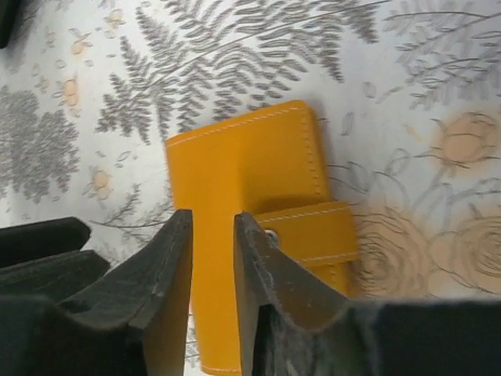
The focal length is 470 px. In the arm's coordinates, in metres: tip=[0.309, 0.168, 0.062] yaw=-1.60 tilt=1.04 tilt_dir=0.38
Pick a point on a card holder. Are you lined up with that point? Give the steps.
Card holder: pixel (246, 162)
Where the gripper would land if lowered straight down: (274, 214)
Gap right in the picture ≈ -0.011 m
Gap up in the picture ≈ 0.021 m
Picture right, in the arm's axes = (cos(yaw), sin(yaw)) = (cos(-1.60), sin(-1.60)) = (-0.029, -1.000)
Picture up, in the arm's axes = (-sin(yaw), cos(yaw)) = (1.000, -0.029)
Move = gap right × picture right + gap up × picture up = -0.011 × (-0.029, -1.000) + 0.021 × (1.000, -0.029) = (0.021, 0.010) m
New position = tip + move = (0.309, 0.168) + (0.021, 0.010) = (0.330, 0.178) m
Distance to move = √(0.021² + 0.010²) = 0.023 m
Lined up (within 0.02 m)? 0.023 ≥ 0.02, so no
